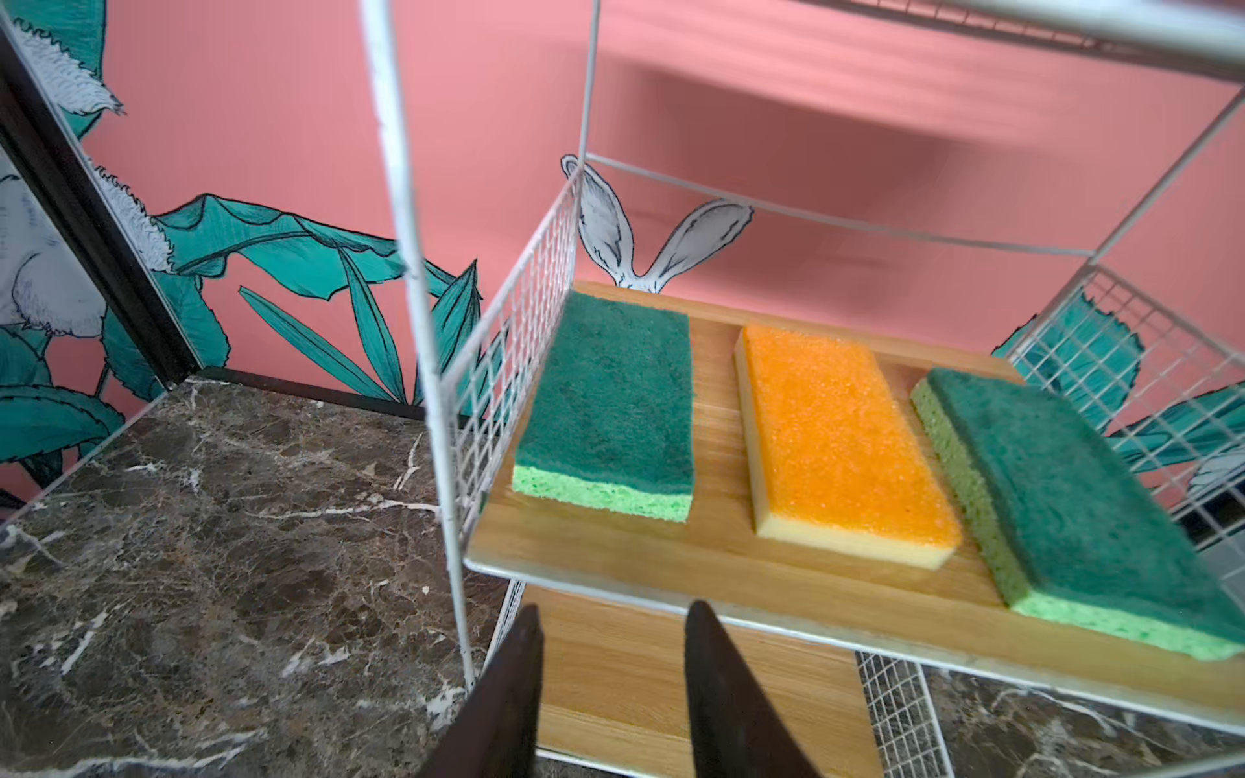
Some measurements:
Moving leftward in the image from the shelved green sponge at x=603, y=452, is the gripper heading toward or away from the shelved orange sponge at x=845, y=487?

away from

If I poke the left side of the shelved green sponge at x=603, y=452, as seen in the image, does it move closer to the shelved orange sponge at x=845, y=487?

yes

